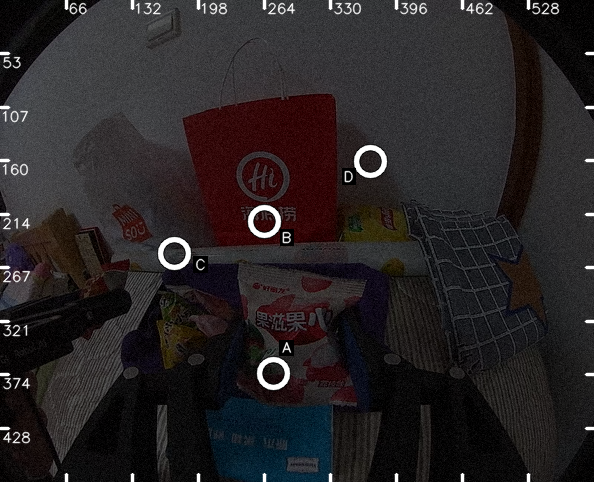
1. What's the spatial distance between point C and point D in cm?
Taking depth into account, point C and point D are 42.0 cm apart.
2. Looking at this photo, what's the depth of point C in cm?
The camera sees point C at a depth of 38.4 cm.
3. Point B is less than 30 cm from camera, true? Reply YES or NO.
NO
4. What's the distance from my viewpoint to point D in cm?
From the look of it, point D is 41.2 cm from the camera.
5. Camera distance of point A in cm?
Point A lies at roughly 9.3 cm from the camera.
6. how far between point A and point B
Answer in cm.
Measured in 3D, the distance from point A to point B is 31.7 cm.
